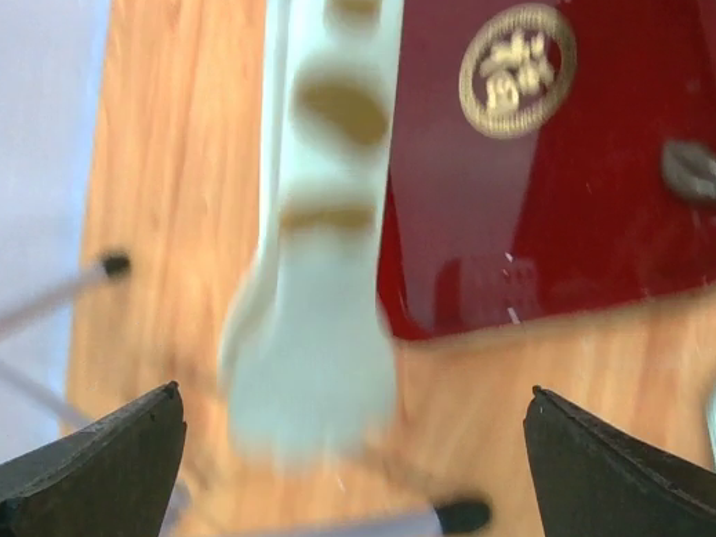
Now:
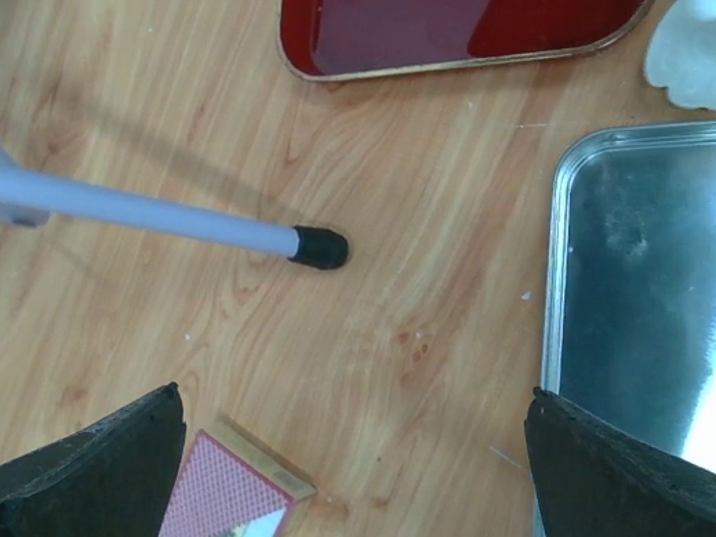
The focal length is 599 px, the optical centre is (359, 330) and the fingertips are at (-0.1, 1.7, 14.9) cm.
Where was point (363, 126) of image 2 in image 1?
[475, 379]
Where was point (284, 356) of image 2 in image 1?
out of view
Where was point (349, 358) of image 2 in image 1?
out of view
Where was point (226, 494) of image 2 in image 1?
out of view
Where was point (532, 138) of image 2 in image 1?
[666, 374]
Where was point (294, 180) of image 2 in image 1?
[416, 437]
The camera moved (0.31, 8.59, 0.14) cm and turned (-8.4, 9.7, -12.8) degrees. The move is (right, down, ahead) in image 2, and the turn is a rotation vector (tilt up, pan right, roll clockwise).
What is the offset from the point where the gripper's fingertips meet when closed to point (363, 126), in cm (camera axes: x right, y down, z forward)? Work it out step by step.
In image 1: (475, 379)
Lens distortion: small
With the camera's turn undone = (475, 379) rotated by (8.4, -9.7, 12.8) degrees = (369, 304)
Parallax in y = 304 - 126 = 178 px
Pixels from centre = 304 - 330 = -26 px
Depth = (focal length * move down - pixels from centre * move ahead) / parallax = (599 * 8.59 - (-26) * 0.14) / 178 = (5145.41 - (-3.64)) / 178 = 5149.05 / 178 = 28.9 cm
Right of the camera = (x - centre x) * depth / focal length = (363 - 359) * 28.9 / 599 = 0.2 cm
Down from the camera = (y - centre y) * depth / focal length = (126 - 330) * 28.9 / 599 = -9.8 cm
From the fingertips = (right, down, depth) - fingertips = (0.2, -9.8, 28.9) - (-0.1, 1.7, 14.9) = (0.3, -11.5, 14.0) cm
Between the fingers? no
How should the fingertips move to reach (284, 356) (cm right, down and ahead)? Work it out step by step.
In image 1: out of view, so can't triangulate
Estimated depth ~ 30.4 cm
Right of the camera = (x - centre x) * depth / focal length = (284 - 359) * 30.4 / 599 = -3.8 cm
Down from the camera = (y - centre y) * depth / focal length = (356 - 330) * 30.4 / 599 = 1.3 cm
From the fingertips = (right, down, depth) - fingertips = (-3.8, 1.3, 30.4) - (-0.1, 1.7, 14.9) = (-3.7, -0.4, 15.5) cm
Between the fingers? no
